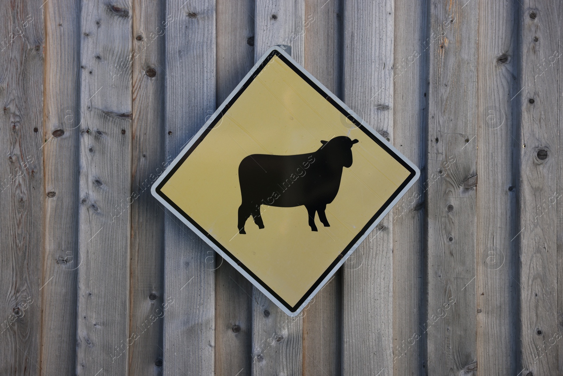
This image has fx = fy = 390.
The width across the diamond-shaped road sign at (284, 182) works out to 0.68 m.
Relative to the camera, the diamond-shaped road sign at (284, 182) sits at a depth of 1.19 m.
